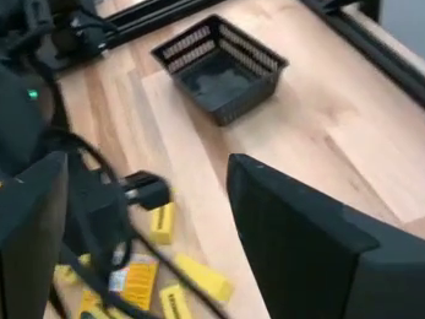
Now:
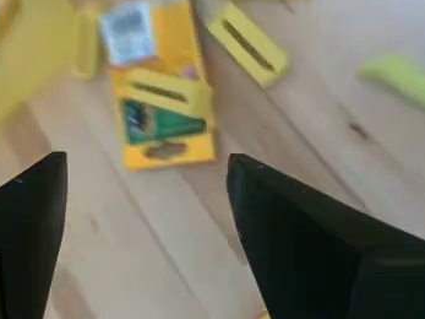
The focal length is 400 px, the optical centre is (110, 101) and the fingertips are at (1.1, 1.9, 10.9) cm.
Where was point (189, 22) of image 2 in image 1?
[149, 282]
